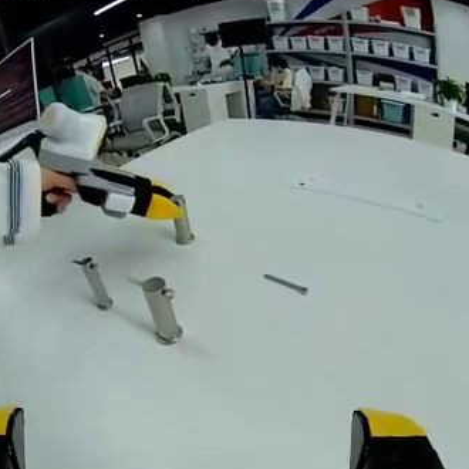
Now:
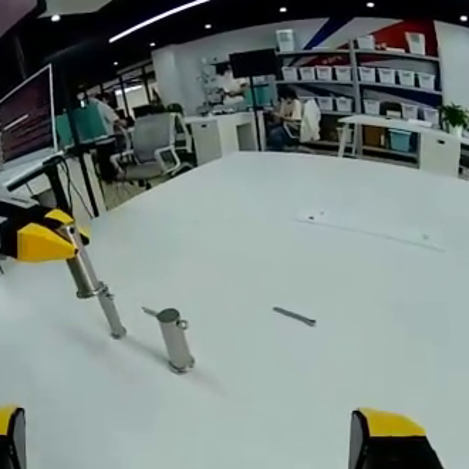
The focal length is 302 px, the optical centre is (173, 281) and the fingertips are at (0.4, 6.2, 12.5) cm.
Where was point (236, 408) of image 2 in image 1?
[226, 380]
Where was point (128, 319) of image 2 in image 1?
[113, 289]
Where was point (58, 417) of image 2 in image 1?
[49, 394]
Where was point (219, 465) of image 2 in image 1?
[210, 441]
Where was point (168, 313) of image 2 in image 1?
[153, 282]
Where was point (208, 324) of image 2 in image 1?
[196, 293]
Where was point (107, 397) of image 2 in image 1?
[95, 371]
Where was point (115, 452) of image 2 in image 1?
[105, 429]
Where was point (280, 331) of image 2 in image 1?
[270, 299]
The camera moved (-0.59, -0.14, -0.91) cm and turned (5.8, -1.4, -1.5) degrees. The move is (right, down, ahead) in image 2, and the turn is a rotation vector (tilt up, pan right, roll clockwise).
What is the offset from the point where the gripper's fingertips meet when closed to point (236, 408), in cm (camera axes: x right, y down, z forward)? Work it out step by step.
In image 1: (226, 380)
Lens distortion: too large to triangulate
Estimated depth ≈ 23.3 cm
Right of the camera ≈ 5.3 cm
Down from the camera ≈ 10.7 cm
From the fingertips = (right, down, depth) − fingertips = (5.3, 10.7, 23.3) − (0.4, 6.2, 12.5) = (4.9, 4.5, 10.8) cm
If I closed now, would that point be between the fingertips? no
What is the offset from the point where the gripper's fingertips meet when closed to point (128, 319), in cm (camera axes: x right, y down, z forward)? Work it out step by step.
In image 1: (113, 289)
Lens distortion: small
Without the rotation = (113, 289) rotated by (-5.8, 1.4, 1.5) degrees = (120, 318)
Parallax in x = 120 − 128 = -8 px, too small to triangulate
Estimated depth ≈ 36.4 cm
Right of the camera = (x − centre x) × depth / focal length = (128 − 173) × 36.4 / 302 = -5.4 cm
Down from the camera = (y − centre y) × depth / focal length = (319 − 281) × 36.4 / 302 = 4.6 cm
From the fingertips = (right, down, depth) − fingertips = (-5.4, 4.6, 36.4) − (0.4, 6.2, 12.5) = (-5.8, -1.6, 23.9) cm
If I closed now, would that point be between the fingertips? no
